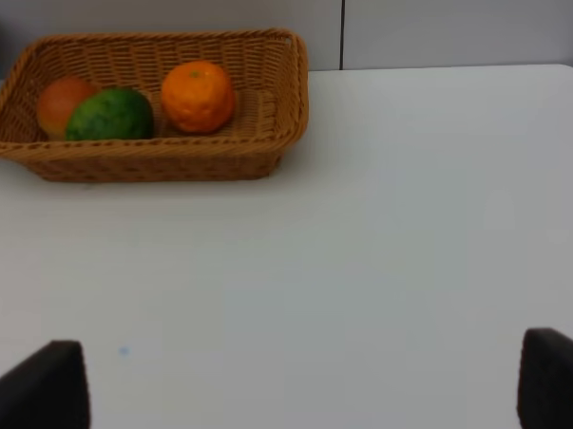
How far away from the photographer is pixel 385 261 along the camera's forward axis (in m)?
0.477

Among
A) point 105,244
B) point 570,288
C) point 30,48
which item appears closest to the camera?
point 570,288

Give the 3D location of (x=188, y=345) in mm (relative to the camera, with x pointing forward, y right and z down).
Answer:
(430, -72, 97)

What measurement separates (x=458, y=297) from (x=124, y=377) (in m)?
0.256

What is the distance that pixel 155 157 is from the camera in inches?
19.55

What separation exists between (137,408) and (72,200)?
0.225m

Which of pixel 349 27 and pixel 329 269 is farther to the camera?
pixel 349 27

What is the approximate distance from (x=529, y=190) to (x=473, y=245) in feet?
0.296

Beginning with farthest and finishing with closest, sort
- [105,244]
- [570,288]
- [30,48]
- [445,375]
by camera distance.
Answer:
1. [30,48]
2. [105,244]
3. [570,288]
4. [445,375]

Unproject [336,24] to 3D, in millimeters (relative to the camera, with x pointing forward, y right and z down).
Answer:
(630, 54, -206)

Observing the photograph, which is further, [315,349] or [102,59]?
[102,59]

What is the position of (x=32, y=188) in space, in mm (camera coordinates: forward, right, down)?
(554, -240, -25)

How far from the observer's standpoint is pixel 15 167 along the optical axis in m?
0.575

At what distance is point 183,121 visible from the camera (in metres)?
0.557

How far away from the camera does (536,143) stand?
22.51 inches

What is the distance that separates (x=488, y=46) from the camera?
654 mm

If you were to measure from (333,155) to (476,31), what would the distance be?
0.740 feet

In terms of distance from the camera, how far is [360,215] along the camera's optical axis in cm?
51.3

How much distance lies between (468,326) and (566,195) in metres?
0.176

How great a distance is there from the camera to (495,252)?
0.479 m

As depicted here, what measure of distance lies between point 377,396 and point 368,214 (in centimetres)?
17.2

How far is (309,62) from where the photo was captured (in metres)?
0.665

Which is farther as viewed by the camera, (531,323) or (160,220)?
(160,220)
